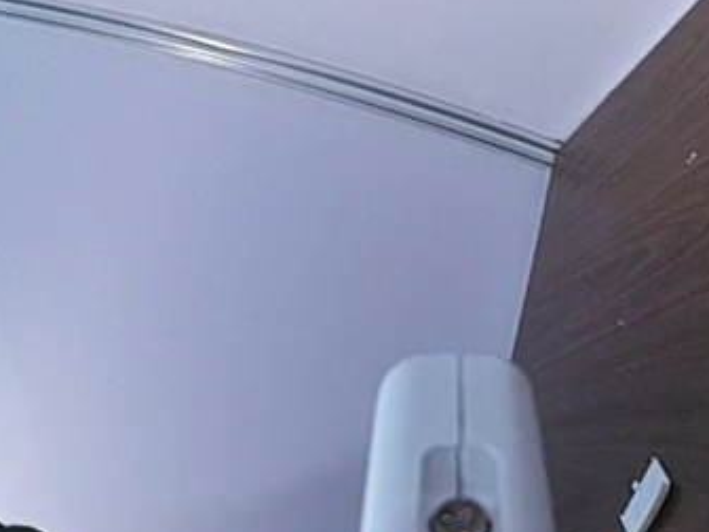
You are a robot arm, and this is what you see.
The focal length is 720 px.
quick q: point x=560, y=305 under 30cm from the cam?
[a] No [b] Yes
a

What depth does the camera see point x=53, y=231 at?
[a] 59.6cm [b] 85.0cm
b

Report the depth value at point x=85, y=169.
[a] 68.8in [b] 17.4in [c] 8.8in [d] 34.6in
d

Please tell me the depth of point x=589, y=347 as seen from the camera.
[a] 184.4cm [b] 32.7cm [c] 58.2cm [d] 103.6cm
c

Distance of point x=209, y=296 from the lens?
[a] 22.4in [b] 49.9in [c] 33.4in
c

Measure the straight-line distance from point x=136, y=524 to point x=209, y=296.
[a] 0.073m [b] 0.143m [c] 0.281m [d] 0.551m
c

